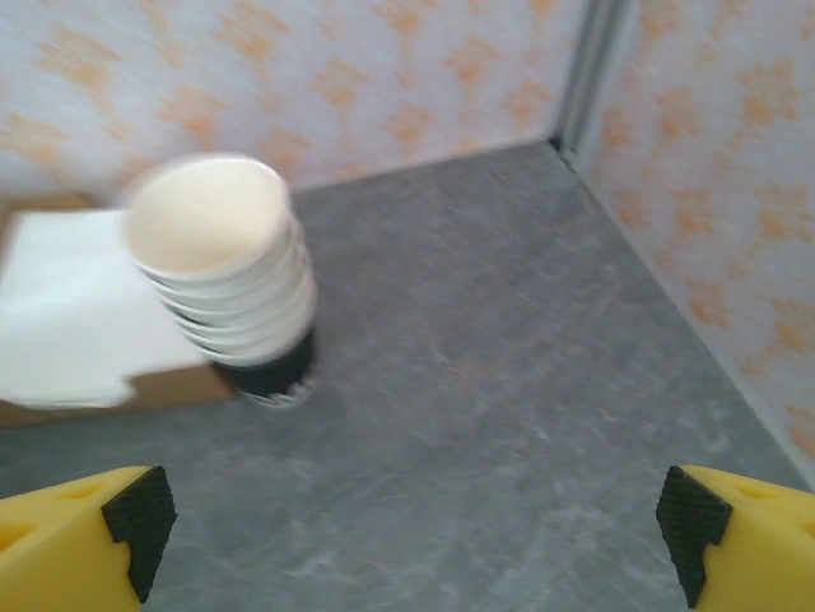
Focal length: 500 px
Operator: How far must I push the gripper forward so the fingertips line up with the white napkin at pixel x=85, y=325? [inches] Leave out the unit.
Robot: 11
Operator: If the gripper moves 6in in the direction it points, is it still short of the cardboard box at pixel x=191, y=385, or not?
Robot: yep
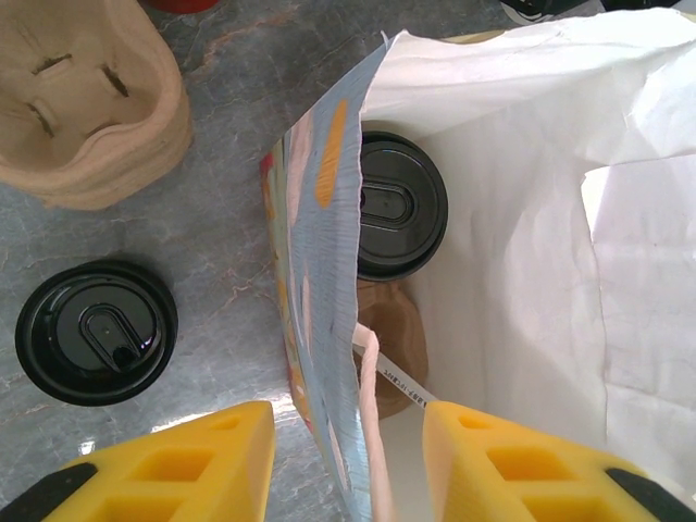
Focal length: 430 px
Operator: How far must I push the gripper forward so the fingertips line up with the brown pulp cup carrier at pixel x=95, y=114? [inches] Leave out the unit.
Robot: 7
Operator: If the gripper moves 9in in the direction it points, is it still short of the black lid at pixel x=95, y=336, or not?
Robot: nope
